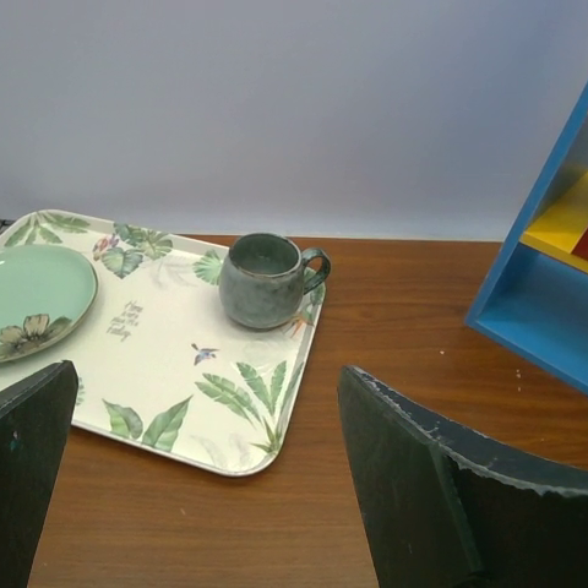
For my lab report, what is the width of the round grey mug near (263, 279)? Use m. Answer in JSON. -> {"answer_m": 0.097}
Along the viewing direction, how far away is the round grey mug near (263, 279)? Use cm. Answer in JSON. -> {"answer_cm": 49.2}
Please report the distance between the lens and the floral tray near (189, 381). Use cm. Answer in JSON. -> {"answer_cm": 50.1}
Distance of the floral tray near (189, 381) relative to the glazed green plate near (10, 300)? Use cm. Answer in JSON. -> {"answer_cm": 24.5}
